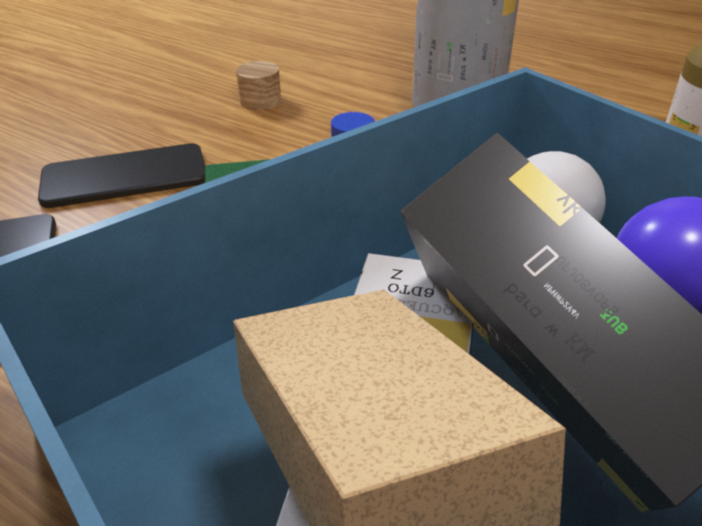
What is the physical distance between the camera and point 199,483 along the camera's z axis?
359mm

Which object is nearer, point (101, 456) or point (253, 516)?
point (253, 516)

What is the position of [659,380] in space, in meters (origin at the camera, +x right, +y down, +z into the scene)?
(0.118, 0.045, 0.257)

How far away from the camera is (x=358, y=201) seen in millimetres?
455

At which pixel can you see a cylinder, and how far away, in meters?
[259,85], 0.708 meters

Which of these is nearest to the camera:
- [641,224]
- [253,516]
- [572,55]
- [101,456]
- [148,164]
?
[641,224]

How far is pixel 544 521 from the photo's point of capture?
21.8 cm

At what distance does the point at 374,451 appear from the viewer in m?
0.202

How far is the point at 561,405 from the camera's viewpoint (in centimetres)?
30.1

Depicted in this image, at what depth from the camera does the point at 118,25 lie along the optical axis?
37.09 inches

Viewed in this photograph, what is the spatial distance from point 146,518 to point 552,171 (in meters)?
0.309

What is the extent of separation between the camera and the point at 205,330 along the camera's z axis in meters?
0.426

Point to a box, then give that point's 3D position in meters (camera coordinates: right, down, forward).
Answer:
(570, 318), at (0.090, 0.023, 0.273)

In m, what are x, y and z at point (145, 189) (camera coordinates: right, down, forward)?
(-0.181, -0.065, 0.591)

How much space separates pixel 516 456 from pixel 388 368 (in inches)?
2.42

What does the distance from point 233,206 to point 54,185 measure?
11.01 inches

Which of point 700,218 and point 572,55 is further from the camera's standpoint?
point 572,55

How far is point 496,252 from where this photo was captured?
0.291 metres

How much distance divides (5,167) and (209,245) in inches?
13.77
